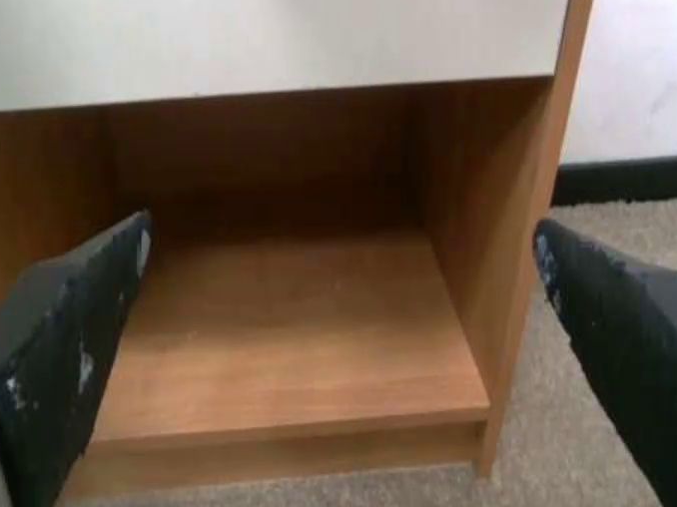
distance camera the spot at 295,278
525 mm
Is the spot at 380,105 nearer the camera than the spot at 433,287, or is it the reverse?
the spot at 433,287
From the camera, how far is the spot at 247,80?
243 mm
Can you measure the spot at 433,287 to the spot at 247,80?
320 mm
